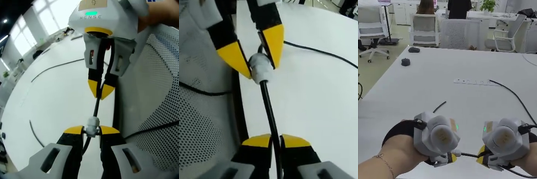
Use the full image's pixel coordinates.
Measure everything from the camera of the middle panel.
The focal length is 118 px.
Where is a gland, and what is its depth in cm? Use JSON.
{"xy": [257, 67], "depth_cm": 10.9}
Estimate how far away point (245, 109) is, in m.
0.201
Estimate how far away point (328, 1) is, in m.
2.913
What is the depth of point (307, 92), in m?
0.246
